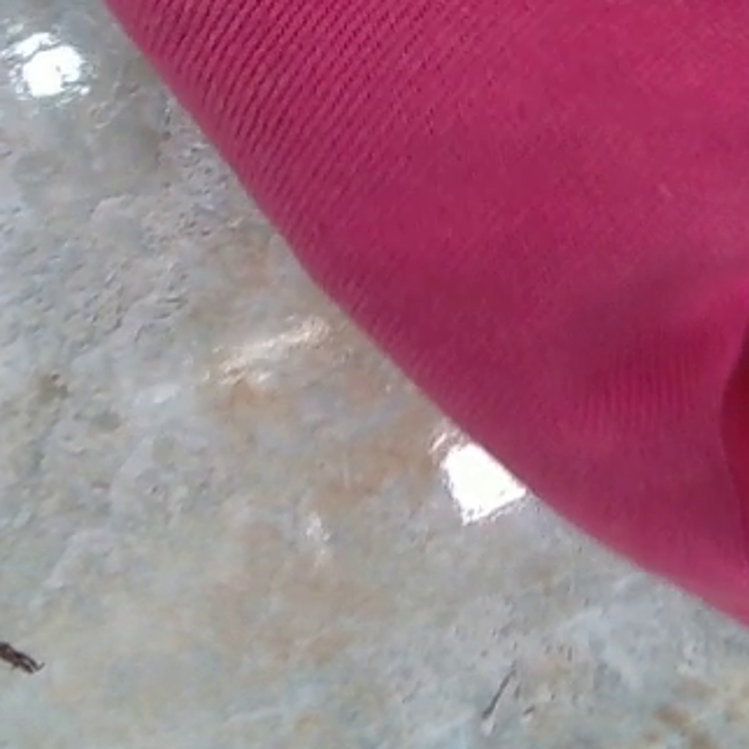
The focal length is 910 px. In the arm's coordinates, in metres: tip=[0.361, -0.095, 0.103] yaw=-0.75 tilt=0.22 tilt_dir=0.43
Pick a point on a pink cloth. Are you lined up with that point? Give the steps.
Pink cloth: at (666, 40)
Spot straight below the gripper: (375, 287)
Offset right in the picture: about 0.032 m
Offset up in the picture: about 0.052 m
Picture right, in the arm's axes = (cos(yaw), sin(yaw)) = (cos(-0.75), sin(-0.75)) = (0.732, -0.682)
Picture up, in the arm's axes = (-sin(yaw), cos(yaw)) = (0.682, 0.732)
Move = offset right * picture right + offset up * picture up = 0.032 * (0.732, -0.682) + 0.052 * (0.682, 0.732) = (0.059, 0.016) m
Goal = tip + move = (0.361, -0.095) + (0.059, 0.016) = (0.420, -0.079) m
Length of the move = sqrt(0.059^2 + 0.016^2) = 0.061 m
Lined up (within 0.02 m)? 0.061 >= 0.02, so no
